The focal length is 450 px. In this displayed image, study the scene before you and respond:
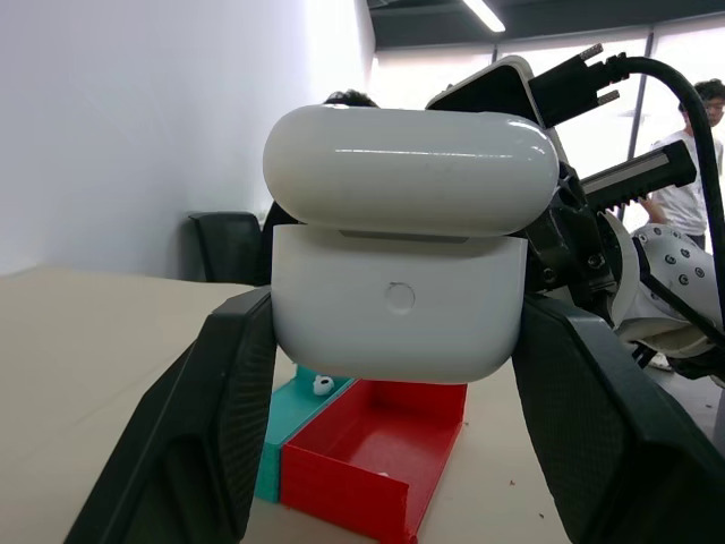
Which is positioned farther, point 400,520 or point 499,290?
point 400,520

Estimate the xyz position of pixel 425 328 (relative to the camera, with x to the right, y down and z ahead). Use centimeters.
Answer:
(1.2, 1.0, 8.5)

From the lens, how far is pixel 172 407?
0.204 feet

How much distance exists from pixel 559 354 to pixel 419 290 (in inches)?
1.05

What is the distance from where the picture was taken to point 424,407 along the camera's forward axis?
1.168ft

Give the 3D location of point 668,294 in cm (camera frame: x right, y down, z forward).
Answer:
(14.7, 1.0, 21.1)

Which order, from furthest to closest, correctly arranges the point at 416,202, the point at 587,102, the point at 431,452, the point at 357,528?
the point at 431,452, the point at 357,528, the point at 587,102, the point at 416,202

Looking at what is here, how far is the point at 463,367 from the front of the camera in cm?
8.6

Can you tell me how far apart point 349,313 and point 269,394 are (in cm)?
2.3

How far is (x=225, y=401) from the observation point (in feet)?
0.207

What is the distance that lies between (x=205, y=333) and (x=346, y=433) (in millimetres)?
267

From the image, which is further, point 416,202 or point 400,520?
point 400,520

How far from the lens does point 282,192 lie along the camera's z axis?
0.253ft

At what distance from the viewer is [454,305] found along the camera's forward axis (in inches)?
3.34

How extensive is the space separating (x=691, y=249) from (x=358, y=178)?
0.755 feet

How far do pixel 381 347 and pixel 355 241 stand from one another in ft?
0.069

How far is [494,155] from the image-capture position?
7.2cm

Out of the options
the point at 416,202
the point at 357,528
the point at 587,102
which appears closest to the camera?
the point at 416,202

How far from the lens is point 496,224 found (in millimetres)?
77

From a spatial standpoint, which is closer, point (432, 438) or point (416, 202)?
point (416, 202)

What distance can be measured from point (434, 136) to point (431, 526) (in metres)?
0.239

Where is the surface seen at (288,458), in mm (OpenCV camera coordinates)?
(-39, 99, 238)

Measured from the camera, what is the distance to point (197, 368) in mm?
67
